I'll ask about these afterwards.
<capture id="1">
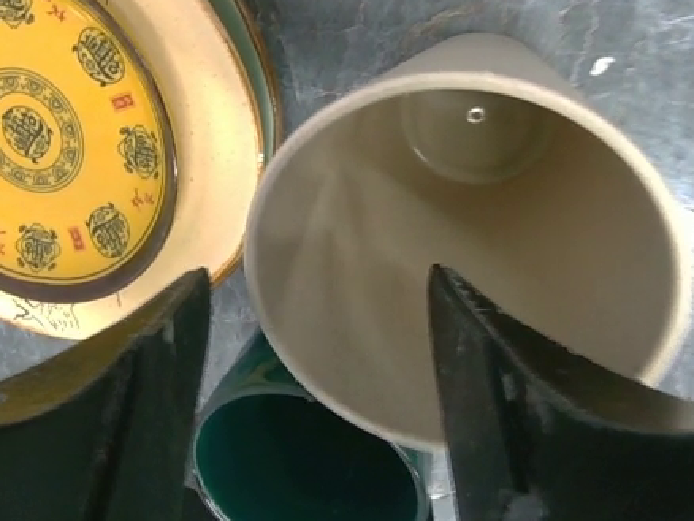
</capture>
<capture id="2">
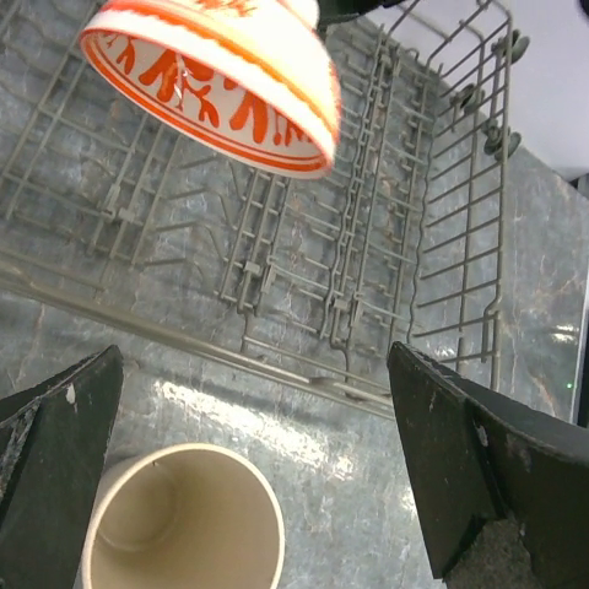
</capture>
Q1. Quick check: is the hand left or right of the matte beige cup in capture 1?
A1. left

